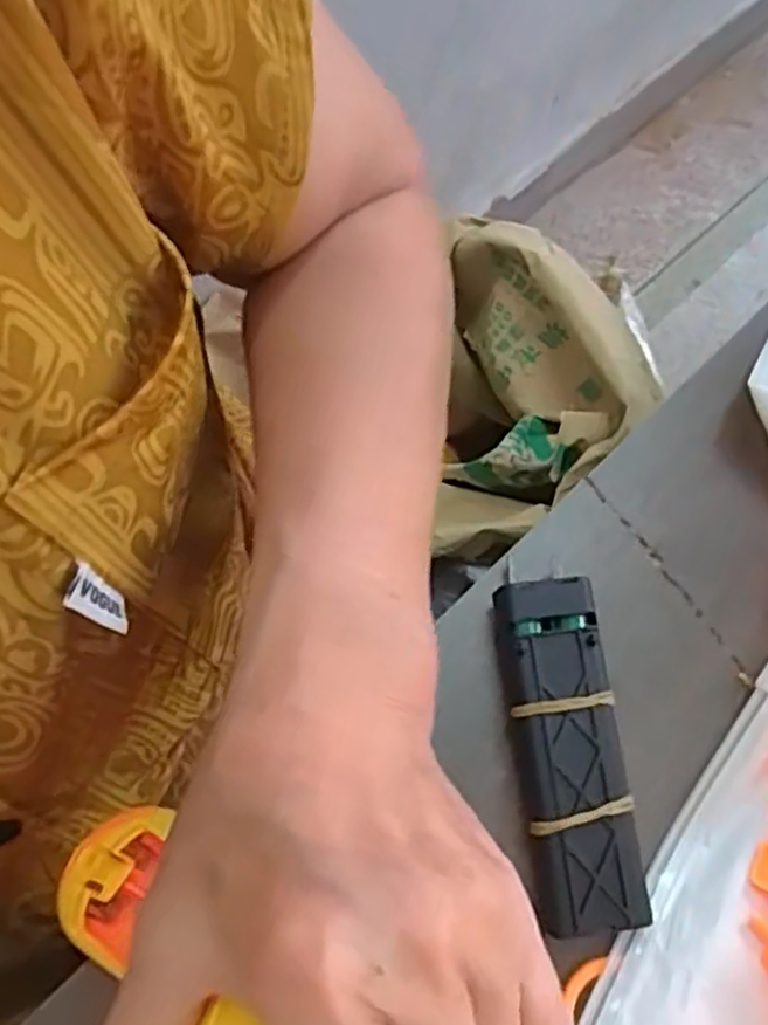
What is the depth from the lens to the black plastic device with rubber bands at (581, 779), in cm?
27.0
